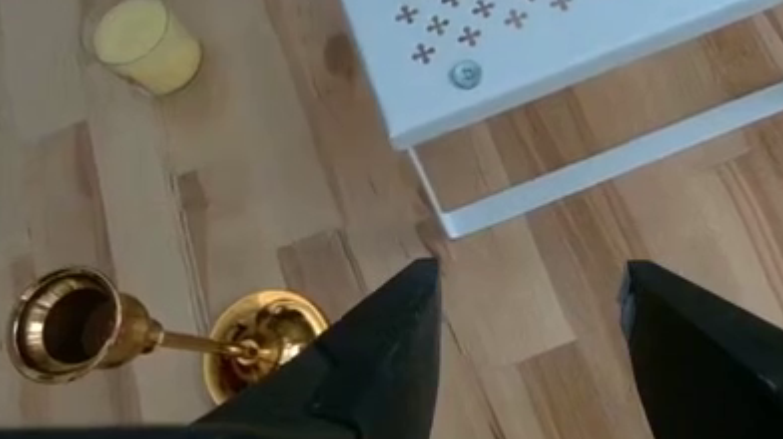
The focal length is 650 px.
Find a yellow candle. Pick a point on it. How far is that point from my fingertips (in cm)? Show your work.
Where the fingertips would meet: at (541, 284), depth ≈ 10.9 cm
Yellow candle: at (146, 48), depth ≈ 35.3 cm
Ahead = object depth − fingertip depth = 35.3 − 10.9 = 24.4 cm
Right of the fingertips ≈ -19.2 cm
Down from the fingertips ≈ -8.7 cm
Distance = √(ahead² + right² + down²) = √(24.4² + (-19.2)² + (-8.7)²) = 32.2 cm
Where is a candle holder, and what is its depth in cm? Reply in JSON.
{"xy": [84, 328], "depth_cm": 19.6}
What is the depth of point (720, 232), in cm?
33.9
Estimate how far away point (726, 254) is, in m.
0.34
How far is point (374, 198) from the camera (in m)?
0.36
